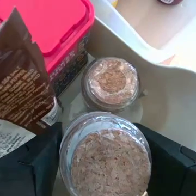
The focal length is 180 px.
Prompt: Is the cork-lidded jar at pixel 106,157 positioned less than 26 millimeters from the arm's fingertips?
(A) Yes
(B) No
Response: B

